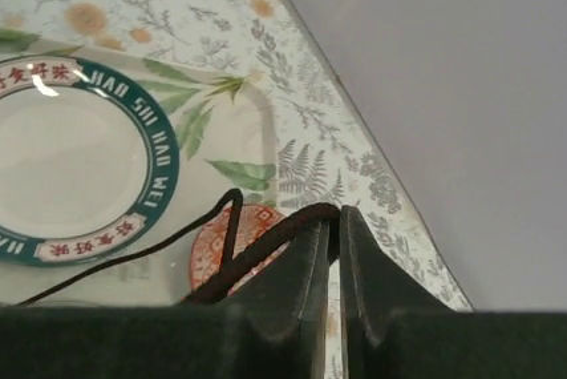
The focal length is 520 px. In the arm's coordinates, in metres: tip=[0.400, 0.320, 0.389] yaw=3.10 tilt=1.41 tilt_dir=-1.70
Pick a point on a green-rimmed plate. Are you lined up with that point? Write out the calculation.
Green-rimmed plate: at (45, 154)
Going straight down, the gripper lands at: (133, 366)
Error right in the image ≈ -0.107 m
Error up in the image ≈ 0.166 m
Image right, in the arm's axes = (cos(yaw), sin(yaw)) = (cos(3.10), sin(3.10)) = (-0.999, 0.042)
Image up, in the arm's axes = (-sin(yaw), cos(yaw)) = (-0.042, -0.999)
Move = error right × image right + error up × image up = -0.107 × (-0.999, 0.042) + 0.166 × (-0.042, -0.999) = (0.100, -0.170) m
Target = tip + move = (0.400, 0.320) + (0.100, -0.170) = (0.500, 0.150) m
Distance to move = √(0.100² + (-0.170)²) = 0.197 m
Lined up (within 0.02 m)? 0.197 ≥ 0.02, so no
